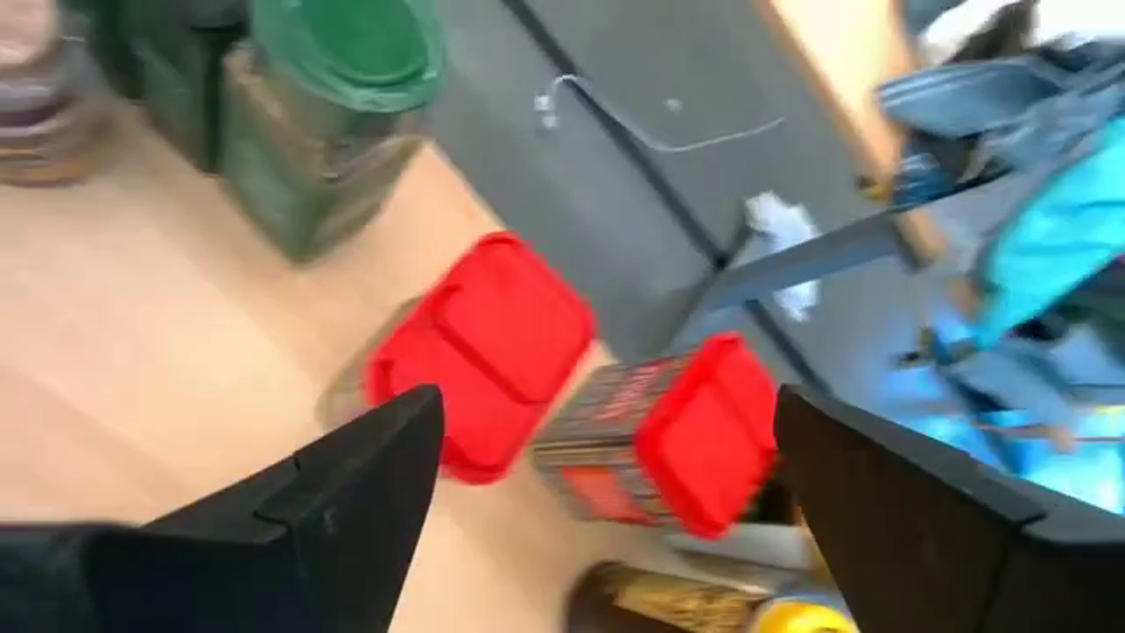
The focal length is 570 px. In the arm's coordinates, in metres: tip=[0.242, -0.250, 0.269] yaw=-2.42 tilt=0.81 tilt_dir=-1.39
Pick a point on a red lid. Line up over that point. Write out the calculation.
Red lid: pixel (489, 341)
Going straight down, the gripper lands at: (505, 433)
Gap right in the image ~ -0.007 m
Gap up in the image ~ 0.024 m
Image right, in the arm's axes = (cos(yaw), sin(yaw)) = (cos(-2.42), sin(-2.42)) = (-0.751, -0.661)
Image up, in the arm's axes = (-sin(yaw), cos(yaw)) = (0.661, -0.751)
Move = gap right * image right + gap up * image up = -0.007 * (-0.751, -0.661) + 0.024 * (0.661, -0.751) = (0.021, -0.013) m
Goal = tip + move = (0.242, -0.250) + (0.021, -0.013) = (0.263, -0.263) m
Length of the move = sqrt(0.021**2 + (-0.013)**2) = 0.025 m
Already lined up (within 0.02 m)? 0.025 >= 0.02, so no
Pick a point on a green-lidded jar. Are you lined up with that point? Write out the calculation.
Green-lidded jar: pixel (354, 51)
Going straight down, the gripper lands at: (505, 433)
Gap right in the image ~ -0.053 m
Gap up in the image ~ 0.080 m
Image right, in the arm's axes = (cos(yaw), sin(yaw)) = (cos(-2.42), sin(-2.42)) = (-0.751, -0.661)
Image up, in the arm's axes = (-sin(yaw), cos(yaw)) = (0.661, -0.751)
Move = gap right * image right + gap up * image up = -0.053 * (-0.751, -0.661) + 0.080 * (0.661, -0.751) = (0.093, -0.025) m
Goal = tip + move = (0.242, -0.250) + (0.093, -0.025) = (0.335, -0.275) m
Length of the move = sqrt(0.093**2 + (-0.025)**2) = 0.096 m
Lined up (within 0.02 m)? 0.096 >= 0.02, so no
